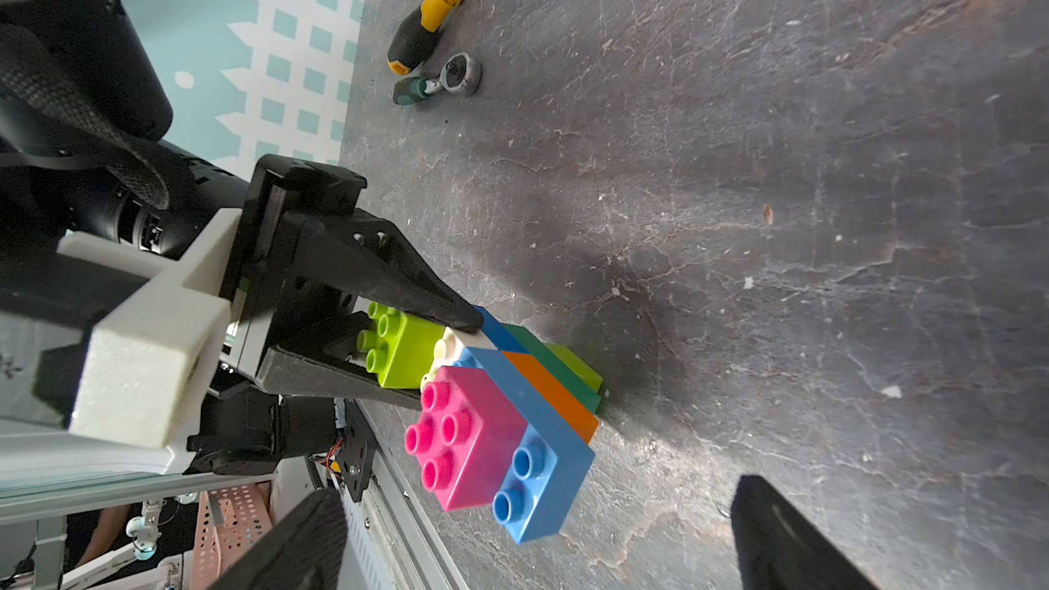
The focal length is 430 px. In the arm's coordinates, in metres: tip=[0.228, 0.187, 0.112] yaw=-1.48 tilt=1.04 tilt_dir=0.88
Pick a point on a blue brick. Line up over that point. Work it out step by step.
Blue brick: pixel (552, 459)
Spot straight below the gripper: (530, 522)
Gap right in the image ≈ -0.027 m (measured parallel to the ground, though from here the point appears right of the landing spot)
Gap up in the image ≈ 0.005 m
Image right, in the arm's axes = (cos(yaw), sin(yaw)) = (cos(-1.48), sin(-1.48)) = (0.091, -0.996)
Image up, in the arm's axes = (-sin(yaw), cos(yaw)) = (0.996, 0.091)
Move = gap right × image right + gap up × image up = -0.027 × (0.091, -0.996) + 0.005 × (0.996, 0.091) = (0.003, 0.027) m
Target = tip + move = (0.228, 0.187) + (0.003, 0.027) = (0.231, 0.214) m
Distance to move = √(0.003² + 0.027²) = 0.027 m
Lined up before moving (within 0.02 m)? 0.027 ≥ 0.02, so no
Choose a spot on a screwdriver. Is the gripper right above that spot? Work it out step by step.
Screwdriver: pixel (416, 39)
Spot straight below the gripper: (530, 522)
Gap right in the image ≈ -0.261 m
Gap up in the image ≈ 0.310 m
Image right, in the arm's axes = (cos(yaw), sin(yaw)) = (cos(-1.48), sin(-1.48)) = (0.091, -0.996)
Image up, in the arm's axes = (-sin(yaw), cos(yaw)) = (0.996, 0.091)
Move = gap right × image right + gap up × image up = -0.261 × (0.091, -0.996) + 0.310 × (0.996, 0.091) = (0.285, 0.288) m
Target = tip + move = (0.228, 0.187) + (0.285, 0.288) = (0.513, 0.475) m
Distance to move = √(0.285² + 0.288²) = 0.405 m
Lined up (within 0.02 m)? 0.405 ≥ 0.02, so no
